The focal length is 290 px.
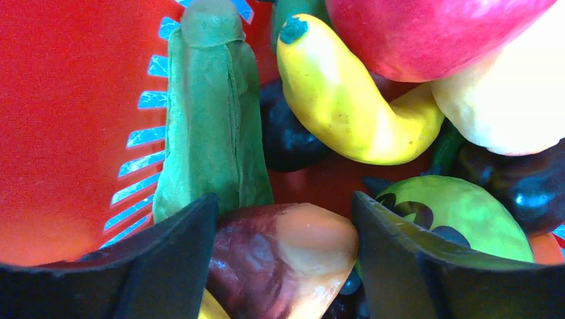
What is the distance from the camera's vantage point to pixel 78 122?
0.307 ft

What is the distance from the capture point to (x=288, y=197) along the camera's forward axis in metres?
0.220

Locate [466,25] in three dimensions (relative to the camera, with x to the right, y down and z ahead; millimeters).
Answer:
(58, -42, 90)

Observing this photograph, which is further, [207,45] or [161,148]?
[161,148]

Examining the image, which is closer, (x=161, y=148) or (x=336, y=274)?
(x=336, y=274)

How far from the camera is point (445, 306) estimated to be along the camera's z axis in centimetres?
6.0

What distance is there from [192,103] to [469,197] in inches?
4.99

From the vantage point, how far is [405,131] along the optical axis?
0.448 ft

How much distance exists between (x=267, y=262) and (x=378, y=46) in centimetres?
10.2

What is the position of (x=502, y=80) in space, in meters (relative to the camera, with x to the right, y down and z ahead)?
(0.095, -0.034, 0.123)

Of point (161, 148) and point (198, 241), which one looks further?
point (161, 148)

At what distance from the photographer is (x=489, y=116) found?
0.133m

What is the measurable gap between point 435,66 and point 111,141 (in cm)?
12.6

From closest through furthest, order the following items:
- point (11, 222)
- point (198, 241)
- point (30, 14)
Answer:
1. point (30, 14)
2. point (11, 222)
3. point (198, 241)

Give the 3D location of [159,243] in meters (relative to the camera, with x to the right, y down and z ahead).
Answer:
(-0.035, 0.024, 0.083)

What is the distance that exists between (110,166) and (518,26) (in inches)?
6.15

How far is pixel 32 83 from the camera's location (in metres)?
0.074

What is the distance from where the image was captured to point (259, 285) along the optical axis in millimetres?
140

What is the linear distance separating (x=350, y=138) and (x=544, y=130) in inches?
3.63

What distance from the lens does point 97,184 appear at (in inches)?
4.61

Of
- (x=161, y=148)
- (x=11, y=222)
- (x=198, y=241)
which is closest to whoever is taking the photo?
(x=11, y=222)

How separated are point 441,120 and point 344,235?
0.088 meters

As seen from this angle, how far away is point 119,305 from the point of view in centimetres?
6.2
